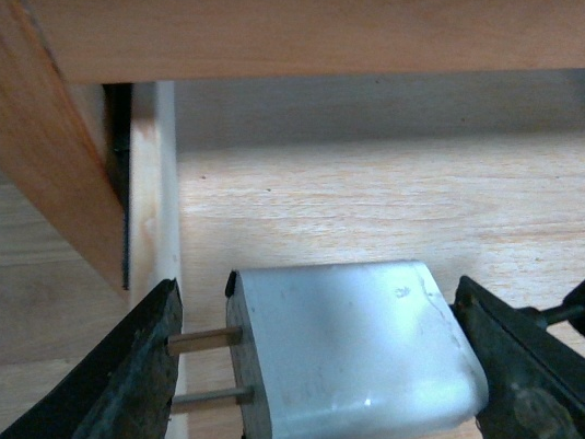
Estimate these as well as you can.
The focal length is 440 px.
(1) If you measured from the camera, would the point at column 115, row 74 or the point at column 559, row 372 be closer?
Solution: The point at column 559, row 372.
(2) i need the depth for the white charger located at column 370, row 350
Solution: 8.7 centimetres.
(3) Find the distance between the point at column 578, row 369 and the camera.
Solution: 7.5 centimetres.
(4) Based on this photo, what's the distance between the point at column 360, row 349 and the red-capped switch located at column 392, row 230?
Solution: This photo doesn't show any red-capped switch.
